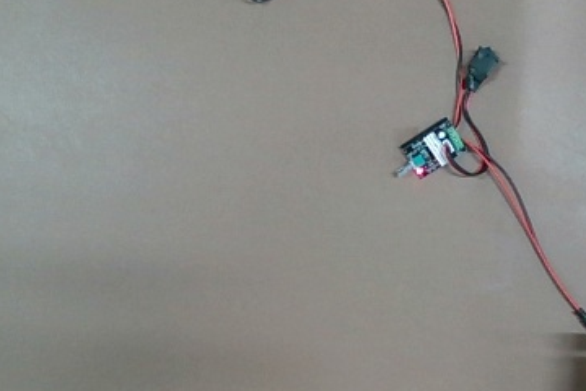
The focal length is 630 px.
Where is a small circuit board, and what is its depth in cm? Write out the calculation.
Position in the image: (437, 144)
Opposite edges: (397, 172), (456, 134)
Size in the image = √((456 − 397)² + (172 − 134)²) = 70 px
Physical size ≈ 6.2 cm
Depth = focal length × physical size ÷ size in the image = 630 × 6.2 ÷ 70 = 55.8 cm
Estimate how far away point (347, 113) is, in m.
0.57
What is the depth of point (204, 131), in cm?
56.7
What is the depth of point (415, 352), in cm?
58.7
